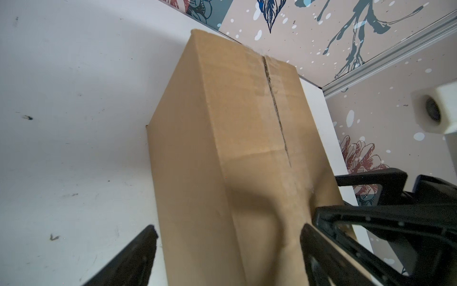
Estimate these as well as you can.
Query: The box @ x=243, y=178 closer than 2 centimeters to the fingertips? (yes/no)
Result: No.
